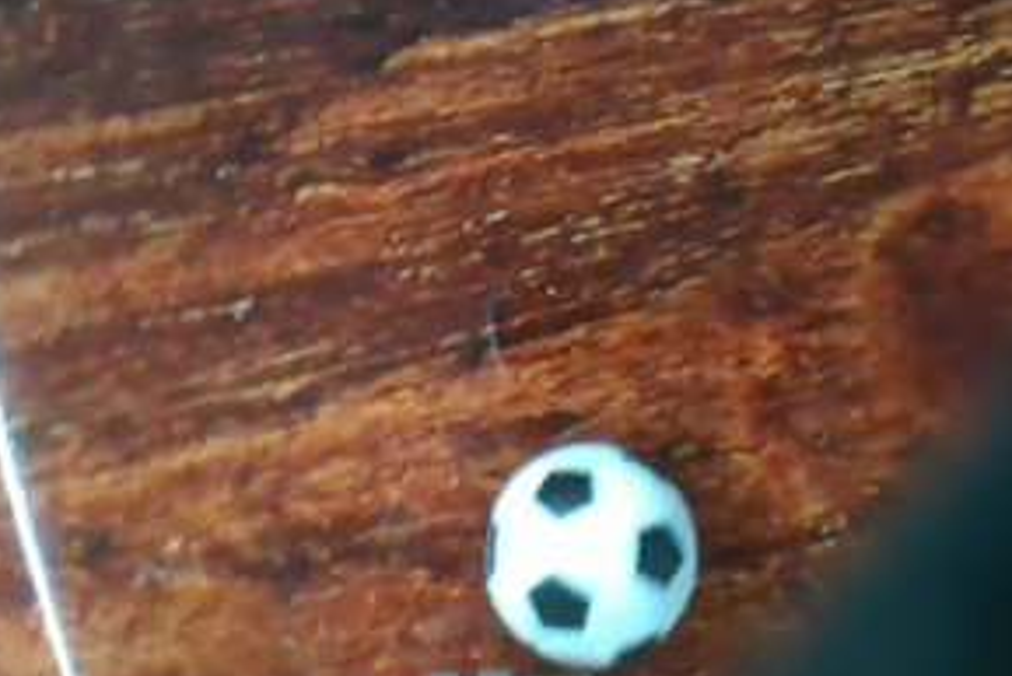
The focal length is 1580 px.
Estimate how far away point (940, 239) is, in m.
0.286
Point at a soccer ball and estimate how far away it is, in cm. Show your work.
Pixel: (593, 530)
Edge pixels: (488, 555), (695, 555)
Size in pixels = 695 - 488 = 207 px
Actual size ~ 3.4 cm
Depth = focal length * actual size / size in pixels = 1580 * 3.4 / 207 = 26.0 cm
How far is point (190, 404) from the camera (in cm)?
28.6
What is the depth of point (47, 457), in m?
0.286
